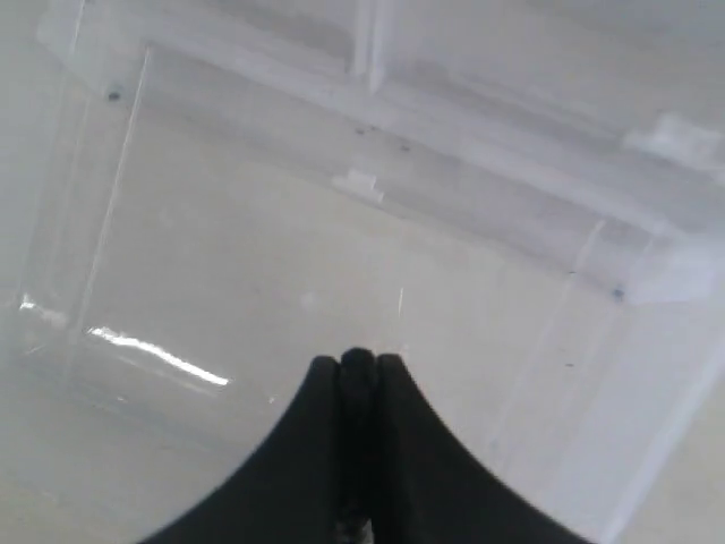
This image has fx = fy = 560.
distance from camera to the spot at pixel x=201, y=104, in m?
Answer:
0.350 m
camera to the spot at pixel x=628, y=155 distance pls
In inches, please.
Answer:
13.6 in
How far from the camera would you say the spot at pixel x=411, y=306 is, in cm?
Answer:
33.8 cm
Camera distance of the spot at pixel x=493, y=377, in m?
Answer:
0.333 m
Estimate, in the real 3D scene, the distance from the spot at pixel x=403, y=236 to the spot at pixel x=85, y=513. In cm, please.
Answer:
24.4 cm
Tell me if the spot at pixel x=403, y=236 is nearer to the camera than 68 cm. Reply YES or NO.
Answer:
YES
